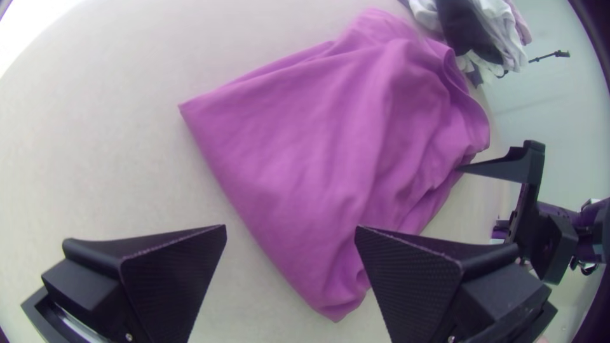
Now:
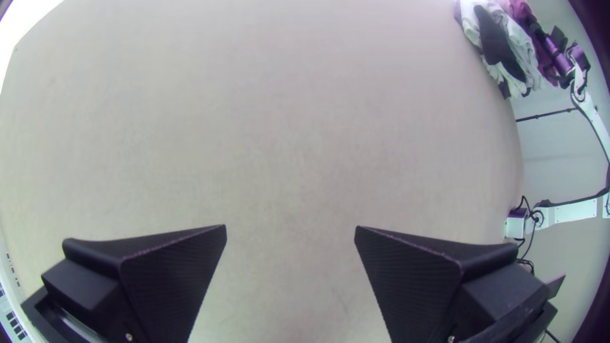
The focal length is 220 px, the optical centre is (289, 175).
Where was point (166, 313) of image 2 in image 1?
on the gripper
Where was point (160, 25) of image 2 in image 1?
out of view
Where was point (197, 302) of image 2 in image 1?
on the gripper
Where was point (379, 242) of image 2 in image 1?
on the gripper
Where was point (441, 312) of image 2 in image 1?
on the gripper
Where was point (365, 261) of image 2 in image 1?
on the gripper
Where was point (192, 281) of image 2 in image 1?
on the gripper
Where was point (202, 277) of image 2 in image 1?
on the gripper
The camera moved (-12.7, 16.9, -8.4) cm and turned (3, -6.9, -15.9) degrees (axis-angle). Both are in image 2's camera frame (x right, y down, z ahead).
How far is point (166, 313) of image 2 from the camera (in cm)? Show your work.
Same point in image 1: it moves with the camera, so can't triangulate
Depth ≈ 5.4 cm
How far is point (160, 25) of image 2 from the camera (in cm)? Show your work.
Same point in image 1: out of view, so can't triangulate
Depth ≈ 15.6 cm
